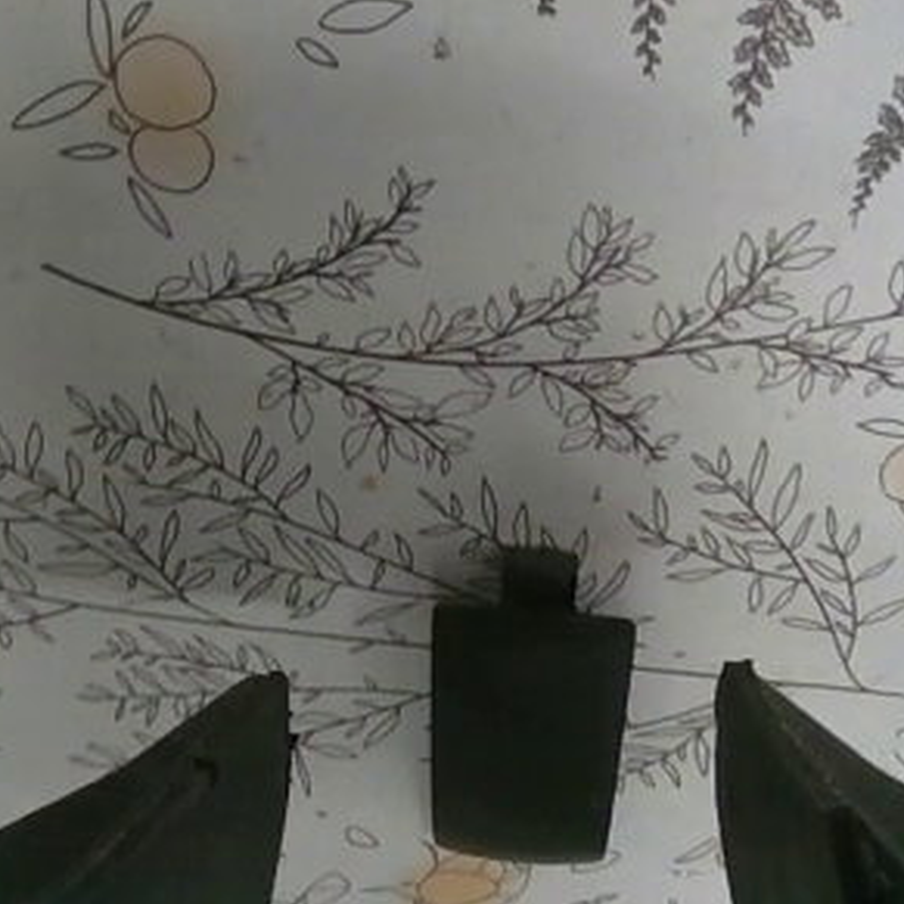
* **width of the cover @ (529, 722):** 27 mm
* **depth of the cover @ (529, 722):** 170 mm
